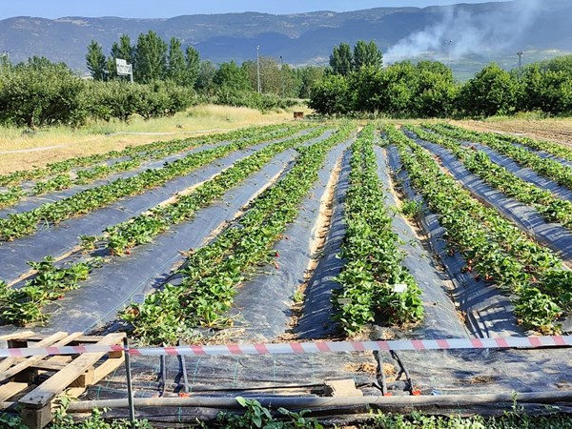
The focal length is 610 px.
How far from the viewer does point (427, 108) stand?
64.1 metres

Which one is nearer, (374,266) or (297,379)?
(297,379)

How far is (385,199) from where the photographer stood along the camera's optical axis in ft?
48.2

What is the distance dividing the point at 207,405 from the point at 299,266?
5.42 metres

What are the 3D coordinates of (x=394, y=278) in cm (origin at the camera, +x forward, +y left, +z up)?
(705, -127, -76)

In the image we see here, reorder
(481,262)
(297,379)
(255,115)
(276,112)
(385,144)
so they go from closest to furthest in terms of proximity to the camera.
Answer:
(297,379), (481,262), (385,144), (255,115), (276,112)

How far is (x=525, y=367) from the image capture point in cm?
494

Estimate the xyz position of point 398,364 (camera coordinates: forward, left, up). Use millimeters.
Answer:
(5132, -969, -1287)

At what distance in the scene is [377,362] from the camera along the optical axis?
16.8 feet

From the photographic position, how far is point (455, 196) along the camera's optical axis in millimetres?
13867

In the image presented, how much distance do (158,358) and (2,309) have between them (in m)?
3.00

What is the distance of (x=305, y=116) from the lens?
6722 cm

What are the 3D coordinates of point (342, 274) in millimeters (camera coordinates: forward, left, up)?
(7592, -718, -747)

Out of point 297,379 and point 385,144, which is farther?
point 385,144

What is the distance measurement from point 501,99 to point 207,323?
2311 inches

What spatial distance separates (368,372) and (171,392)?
159 centimetres

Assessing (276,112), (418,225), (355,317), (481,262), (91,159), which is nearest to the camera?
(355,317)

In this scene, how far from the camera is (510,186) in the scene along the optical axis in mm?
14785

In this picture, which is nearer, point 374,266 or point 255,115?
point 374,266

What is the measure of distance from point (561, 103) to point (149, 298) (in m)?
58.3

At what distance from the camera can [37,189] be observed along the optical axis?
15.5 metres

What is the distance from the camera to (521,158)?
20.5m

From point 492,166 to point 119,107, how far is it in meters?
32.2
